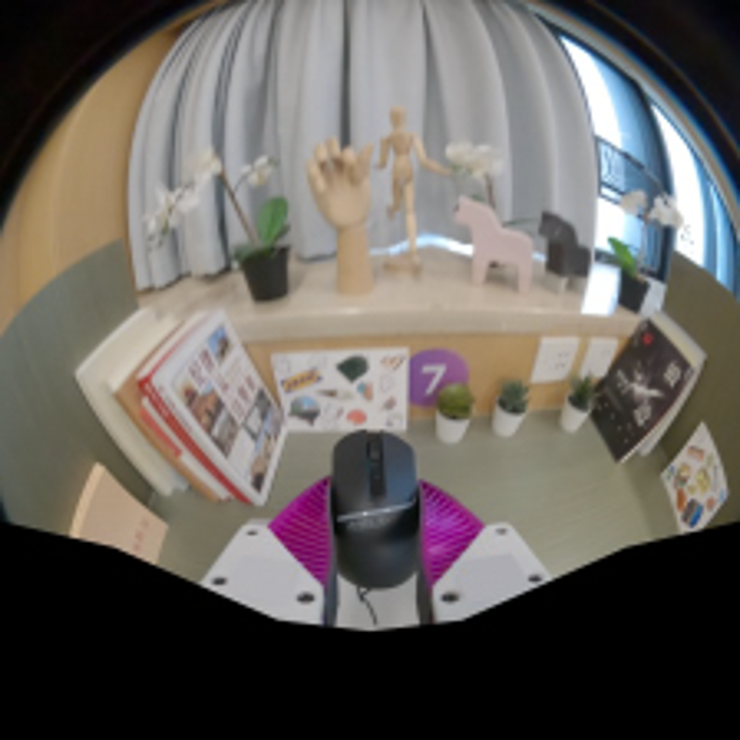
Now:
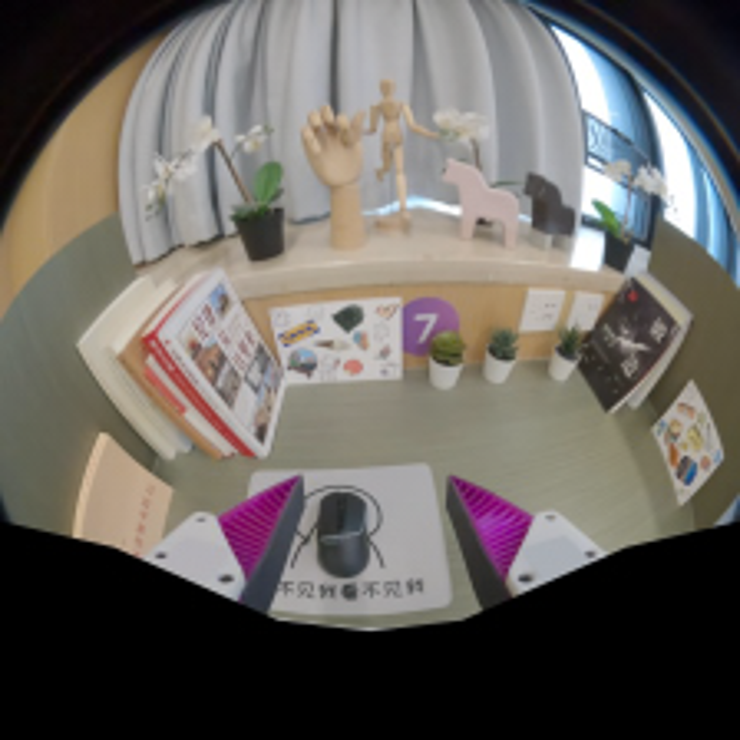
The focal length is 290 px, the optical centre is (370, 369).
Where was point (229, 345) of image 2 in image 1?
[227, 391]
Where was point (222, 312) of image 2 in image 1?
[222, 356]
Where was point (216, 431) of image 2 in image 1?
[212, 476]
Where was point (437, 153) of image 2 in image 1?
[450, 188]
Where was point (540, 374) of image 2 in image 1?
[550, 426]
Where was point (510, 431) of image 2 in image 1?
[516, 487]
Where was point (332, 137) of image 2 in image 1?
[338, 173]
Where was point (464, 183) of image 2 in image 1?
[476, 224]
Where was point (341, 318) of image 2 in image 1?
[345, 368]
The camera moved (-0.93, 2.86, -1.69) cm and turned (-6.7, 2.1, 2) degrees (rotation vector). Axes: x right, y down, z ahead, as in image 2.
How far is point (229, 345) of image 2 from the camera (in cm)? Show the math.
In image 1: (227, 391)
Lens distortion: too large to triangulate
Estimated depth ≈ 36.3 cm
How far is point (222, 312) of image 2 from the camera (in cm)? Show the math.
In image 1: (222, 356)
Lens distortion: too large to triangulate
Estimated depth ≈ 36.1 cm
